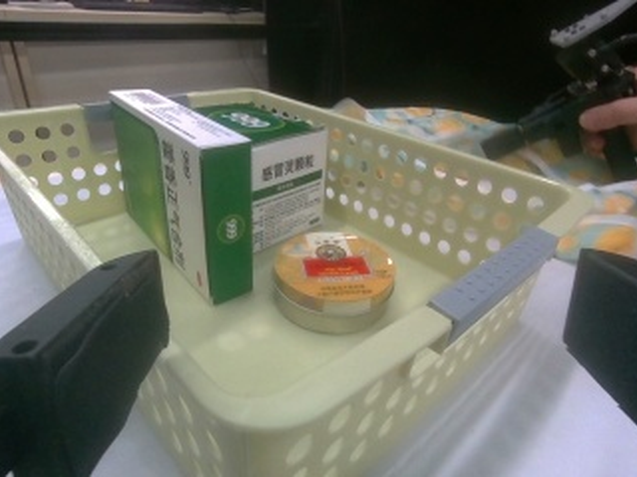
(1) Say the depth of the spot at x=80, y=161. In inches, please.
Solution: about 11.9 inches
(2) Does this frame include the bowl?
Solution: no
(3) From the camera's point of view, which is nearer: the spot at x=46, y=90 or the spot at x=367, y=235?
Solution: the spot at x=367, y=235
(4) Locate the basket with one point.
Solution: x=498, y=273
(5) Locate the tall green-and-white box with one point.
Solution: x=190, y=187
